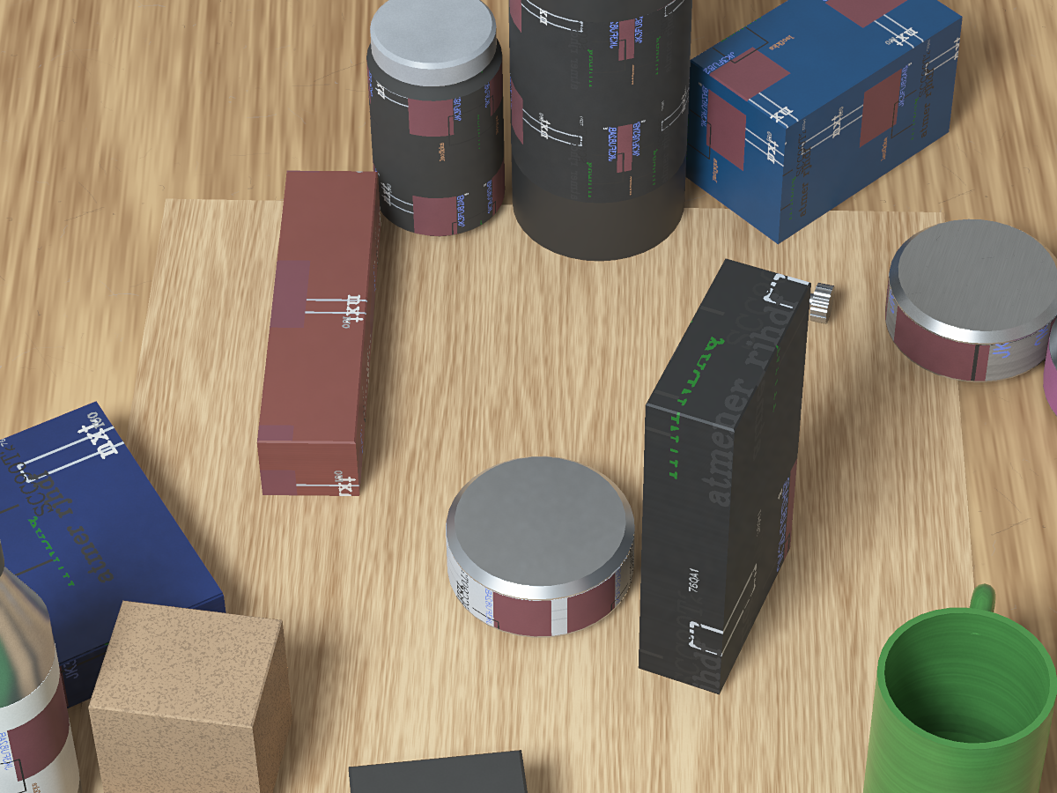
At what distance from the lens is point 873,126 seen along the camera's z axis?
62.24 inches

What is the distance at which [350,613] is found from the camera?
142.2cm

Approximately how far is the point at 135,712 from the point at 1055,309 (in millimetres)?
494

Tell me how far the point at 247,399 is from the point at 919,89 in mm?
376

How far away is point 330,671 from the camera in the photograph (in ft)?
4.59

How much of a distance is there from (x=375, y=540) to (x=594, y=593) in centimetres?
11.6

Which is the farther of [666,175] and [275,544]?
[666,175]

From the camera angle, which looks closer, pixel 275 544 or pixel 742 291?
pixel 742 291

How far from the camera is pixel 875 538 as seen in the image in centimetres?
144.9

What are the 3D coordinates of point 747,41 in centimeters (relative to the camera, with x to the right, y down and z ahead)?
(10.9, -17.7, 156.8)

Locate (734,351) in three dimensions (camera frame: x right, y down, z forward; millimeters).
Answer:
(84, -19, 1292)

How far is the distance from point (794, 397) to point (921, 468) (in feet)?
0.47

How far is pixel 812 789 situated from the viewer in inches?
53.25

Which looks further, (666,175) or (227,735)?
(666,175)

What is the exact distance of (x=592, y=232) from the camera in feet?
5.12

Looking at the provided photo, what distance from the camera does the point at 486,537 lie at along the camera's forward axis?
1.41 metres

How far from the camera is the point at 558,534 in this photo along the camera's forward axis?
140.7 centimetres
